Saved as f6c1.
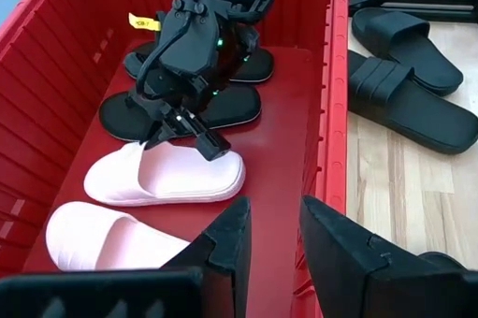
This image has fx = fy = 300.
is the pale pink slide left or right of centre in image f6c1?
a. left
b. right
a
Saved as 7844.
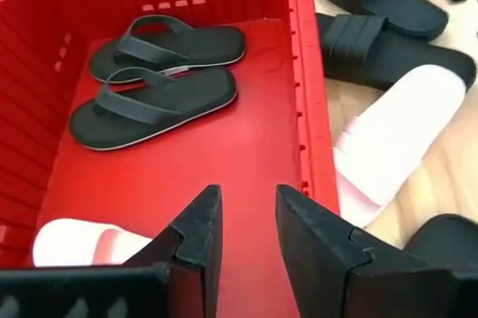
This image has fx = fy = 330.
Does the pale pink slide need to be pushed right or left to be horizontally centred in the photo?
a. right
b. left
b
